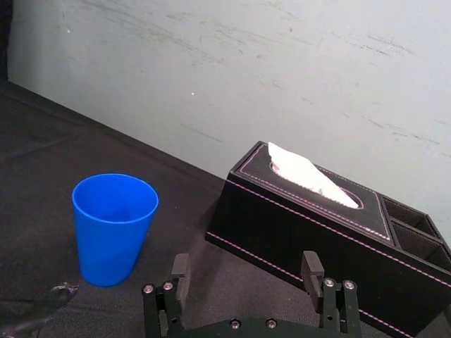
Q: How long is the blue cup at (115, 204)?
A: approximately 9.2 centimeters
